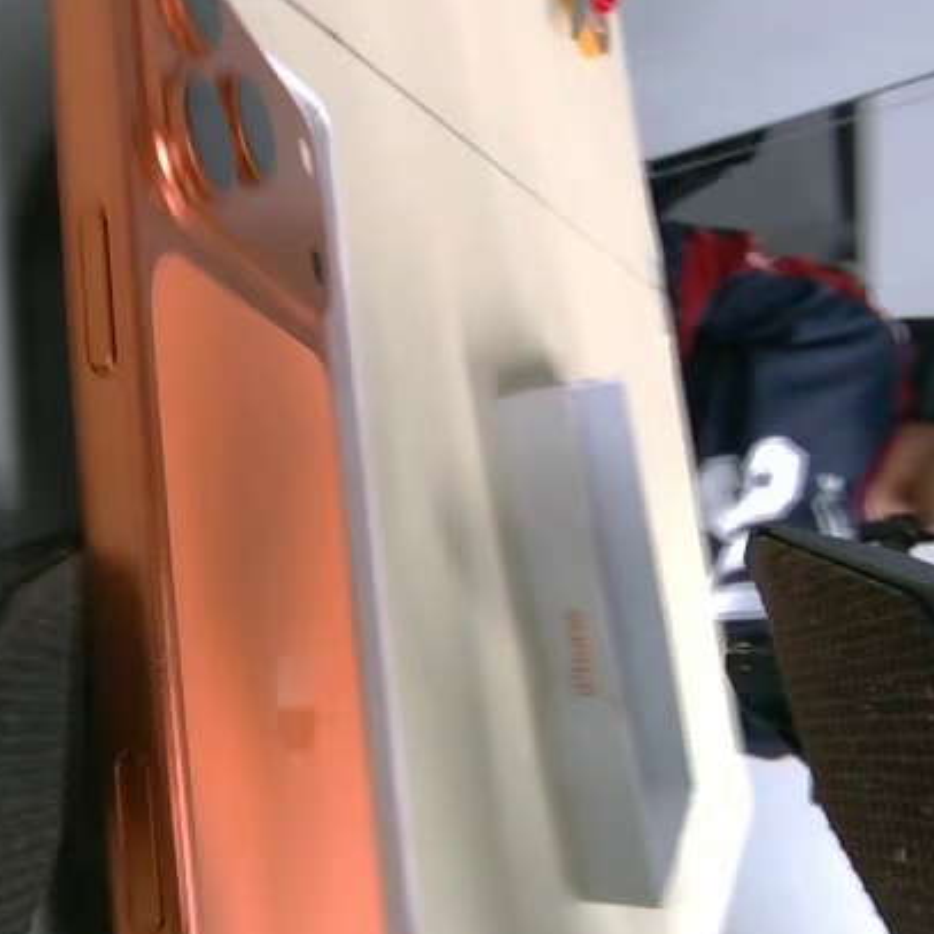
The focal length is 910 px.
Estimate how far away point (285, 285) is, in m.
0.149
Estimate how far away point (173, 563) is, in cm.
9.4
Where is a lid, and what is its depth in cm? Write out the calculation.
Pixel: (600, 636)
Edge pixels: (549, 387), (640, 905)
Size in pixels = sqrt((640 - 549)^2 + (905 - 387)^2) = 526 px
Actual size: about 19.3 cm
Distance = focal length * actual size / size in pixels = 910 * 19.3 / 526 = 33.4 cm
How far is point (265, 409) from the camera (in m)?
0.132
